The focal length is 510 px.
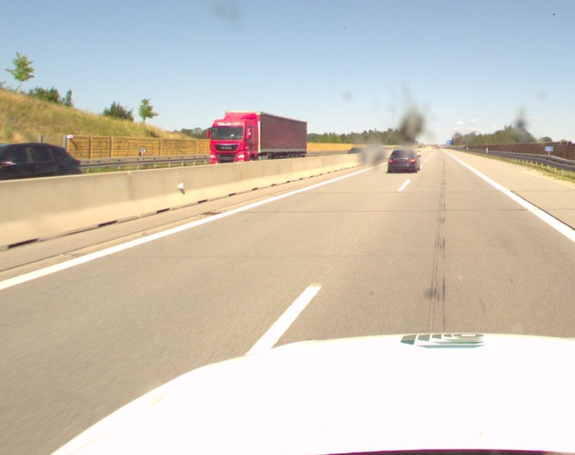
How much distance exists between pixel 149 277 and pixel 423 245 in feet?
11.7

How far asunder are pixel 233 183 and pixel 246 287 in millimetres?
11750

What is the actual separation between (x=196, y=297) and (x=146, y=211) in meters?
7.36

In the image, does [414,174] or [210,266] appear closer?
[210,266]

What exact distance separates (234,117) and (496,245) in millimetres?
32408

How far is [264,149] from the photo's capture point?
128ft

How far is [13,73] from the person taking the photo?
146 ft

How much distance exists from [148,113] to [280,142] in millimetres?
17112

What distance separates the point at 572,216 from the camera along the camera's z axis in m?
9.36

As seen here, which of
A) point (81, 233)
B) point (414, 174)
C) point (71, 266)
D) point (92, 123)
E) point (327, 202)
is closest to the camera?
point (71, 266)

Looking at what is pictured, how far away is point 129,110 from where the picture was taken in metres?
74.8

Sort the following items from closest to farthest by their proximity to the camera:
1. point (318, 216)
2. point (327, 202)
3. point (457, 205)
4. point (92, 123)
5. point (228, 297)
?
point (228, 297), point (318, 216), point (457, 205), point (327, 202), point (92, 123)

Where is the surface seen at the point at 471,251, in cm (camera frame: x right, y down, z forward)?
(258, 38, 688)

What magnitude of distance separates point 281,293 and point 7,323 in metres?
2.27

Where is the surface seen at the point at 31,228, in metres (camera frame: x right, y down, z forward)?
(-3.86, -0.10, 9.73)

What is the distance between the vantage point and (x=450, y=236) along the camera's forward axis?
811 centimetres

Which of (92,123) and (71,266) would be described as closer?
(71,266)

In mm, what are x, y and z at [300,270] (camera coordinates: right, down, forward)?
(231, 505, 6580)

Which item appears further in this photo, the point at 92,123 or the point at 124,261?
the point at 92,123

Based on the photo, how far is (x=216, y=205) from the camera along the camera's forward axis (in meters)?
14.6

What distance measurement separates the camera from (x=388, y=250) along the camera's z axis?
7.34 metres

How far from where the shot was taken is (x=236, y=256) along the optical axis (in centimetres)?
769

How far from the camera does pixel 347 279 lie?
5840mm
